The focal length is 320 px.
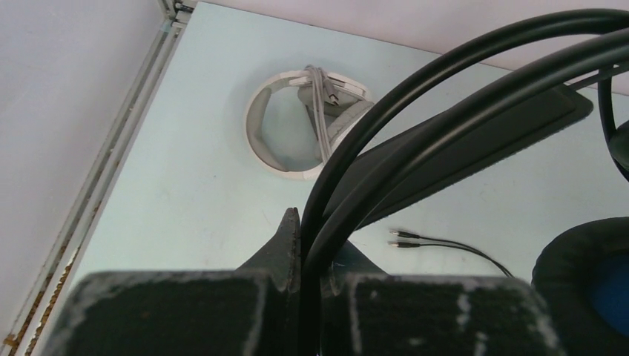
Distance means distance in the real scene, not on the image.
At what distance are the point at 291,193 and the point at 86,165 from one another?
1.133ft

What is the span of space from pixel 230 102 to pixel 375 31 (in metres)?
0.306

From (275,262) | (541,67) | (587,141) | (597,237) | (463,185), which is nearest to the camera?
(541,67)

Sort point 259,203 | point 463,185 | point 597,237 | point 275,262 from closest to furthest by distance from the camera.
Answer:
point 275,262, point 597,237, point 259,203, point 463,185

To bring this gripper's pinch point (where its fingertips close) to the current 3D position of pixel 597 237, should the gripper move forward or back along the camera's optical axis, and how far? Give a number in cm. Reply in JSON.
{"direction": "forward", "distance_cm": 2.0}

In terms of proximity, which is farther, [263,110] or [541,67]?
[263,110]

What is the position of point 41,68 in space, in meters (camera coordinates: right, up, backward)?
(-0.356, 0.142, -0.408)

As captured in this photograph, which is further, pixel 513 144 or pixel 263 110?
pixel 263 110

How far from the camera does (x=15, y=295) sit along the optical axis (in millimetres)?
445

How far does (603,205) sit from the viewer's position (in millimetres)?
534

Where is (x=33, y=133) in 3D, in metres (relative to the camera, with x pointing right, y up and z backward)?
(-0.374, 0.060, -0.417)

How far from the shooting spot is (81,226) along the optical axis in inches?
18.83

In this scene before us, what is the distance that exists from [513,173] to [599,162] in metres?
0.169

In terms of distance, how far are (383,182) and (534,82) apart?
36mm

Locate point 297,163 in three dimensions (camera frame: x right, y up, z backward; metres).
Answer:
(-0.031, 0.025, -0.517)

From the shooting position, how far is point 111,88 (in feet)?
1.782

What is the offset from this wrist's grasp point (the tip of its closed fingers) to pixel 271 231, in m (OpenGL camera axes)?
(-0.066, -0.061, -0.330)

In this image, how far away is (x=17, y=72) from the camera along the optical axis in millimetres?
381

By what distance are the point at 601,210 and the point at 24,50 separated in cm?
87.1

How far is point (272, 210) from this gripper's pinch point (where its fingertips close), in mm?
348

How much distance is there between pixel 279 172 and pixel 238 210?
0.089 metres

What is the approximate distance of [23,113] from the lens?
1.306 ft

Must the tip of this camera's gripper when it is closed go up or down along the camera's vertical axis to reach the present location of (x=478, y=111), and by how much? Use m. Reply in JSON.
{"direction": "up", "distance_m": 0.032}

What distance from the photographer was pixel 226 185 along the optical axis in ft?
1.631

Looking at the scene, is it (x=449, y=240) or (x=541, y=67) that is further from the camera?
(x=449, y=240)

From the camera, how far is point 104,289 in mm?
33

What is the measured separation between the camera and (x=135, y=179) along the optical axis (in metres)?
0.490
